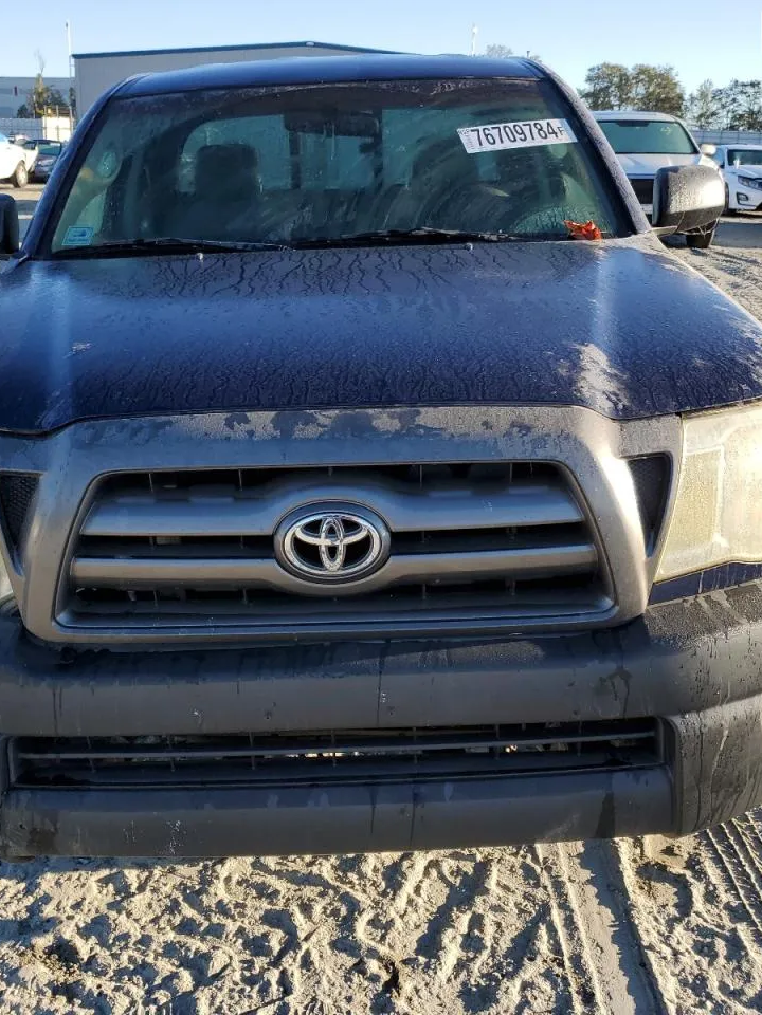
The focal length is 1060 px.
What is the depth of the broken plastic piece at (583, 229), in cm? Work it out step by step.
Endpoints: (566, 230), (601, 230)
Real span ≈ 10.4 cm
Span in pixels = 601 - 566 = 35 px
Distance = focal length × real span / span in pixels = 1060 × 10.4 / 35 = 315.0 cm
